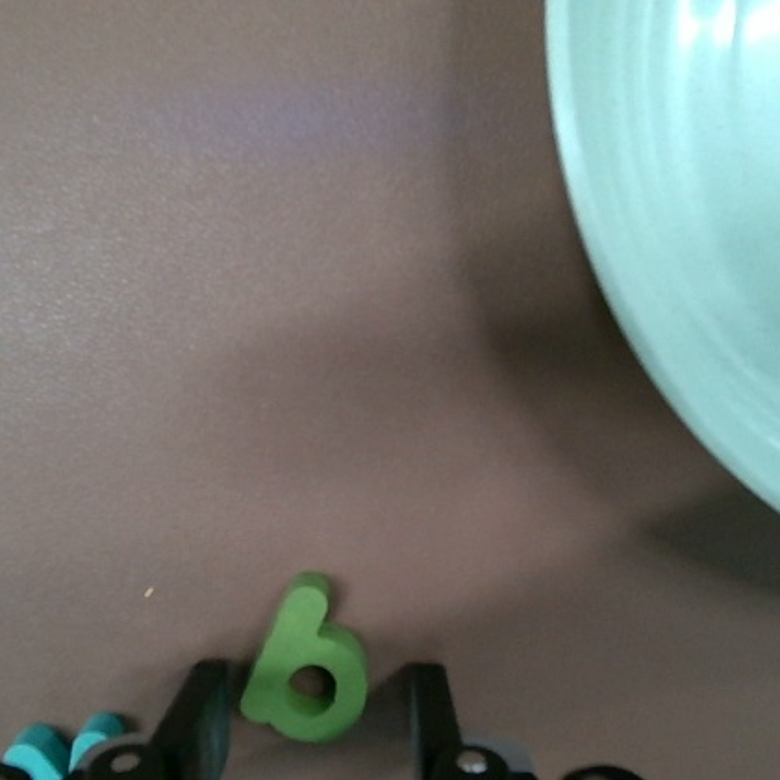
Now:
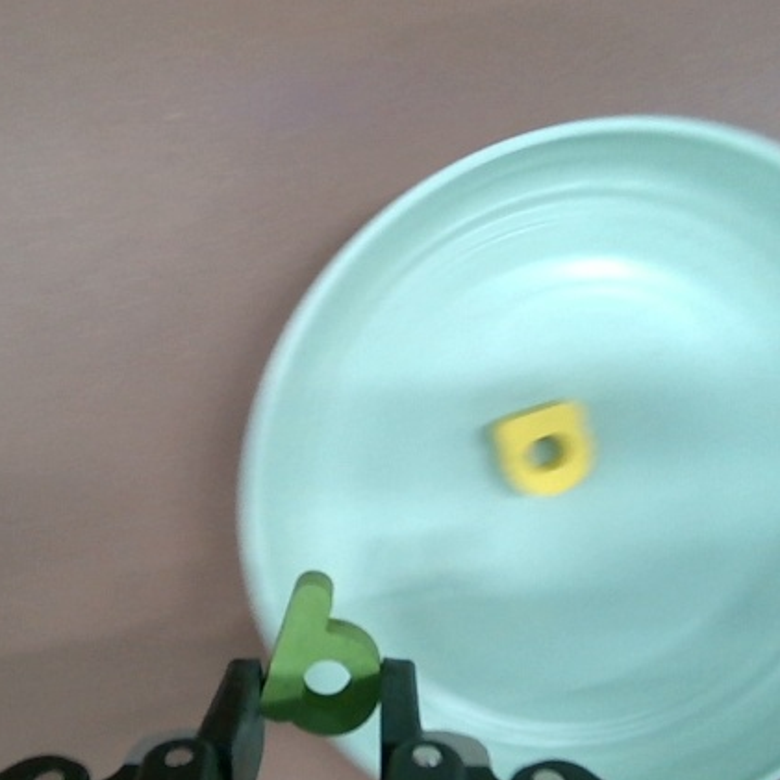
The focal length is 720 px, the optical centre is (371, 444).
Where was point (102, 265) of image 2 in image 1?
out of view
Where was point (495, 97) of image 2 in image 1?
out of view
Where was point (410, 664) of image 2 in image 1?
on the gripper
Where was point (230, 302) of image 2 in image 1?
out of view
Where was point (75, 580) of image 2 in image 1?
[291, 409]
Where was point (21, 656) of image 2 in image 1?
[242, 542]
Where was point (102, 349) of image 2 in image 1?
[251, 39]
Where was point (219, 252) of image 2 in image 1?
out of view
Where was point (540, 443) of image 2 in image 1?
out of view
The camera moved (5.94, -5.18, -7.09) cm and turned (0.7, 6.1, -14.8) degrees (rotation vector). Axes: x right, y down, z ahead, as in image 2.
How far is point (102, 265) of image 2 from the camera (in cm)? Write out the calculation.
Match in image 1: out of view, so can't triangulate
Depth ≈ 19.8 cm
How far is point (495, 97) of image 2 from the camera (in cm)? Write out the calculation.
Match in image 1: out of view, so can't triangulate
Depth ≈ 19.7 cm
